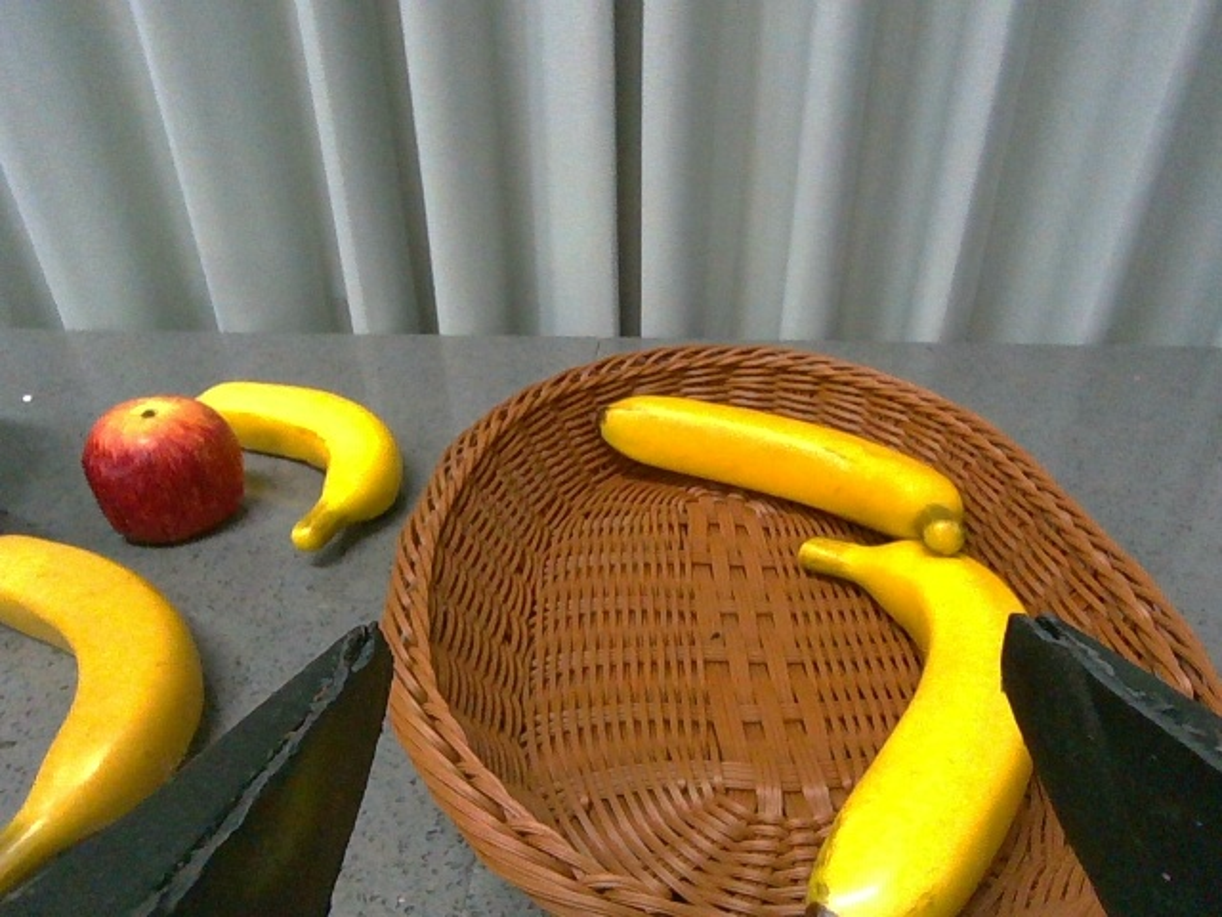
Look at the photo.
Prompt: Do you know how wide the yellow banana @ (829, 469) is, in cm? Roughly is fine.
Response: 4cm.

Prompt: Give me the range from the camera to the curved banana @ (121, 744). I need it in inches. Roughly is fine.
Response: 9in.

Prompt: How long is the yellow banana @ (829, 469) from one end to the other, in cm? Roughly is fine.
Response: 18cm.

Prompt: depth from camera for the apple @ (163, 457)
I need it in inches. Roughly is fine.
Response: 14in.

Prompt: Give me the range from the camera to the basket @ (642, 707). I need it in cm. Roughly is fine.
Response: 28cm.

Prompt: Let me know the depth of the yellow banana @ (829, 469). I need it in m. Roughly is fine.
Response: 0.35m.

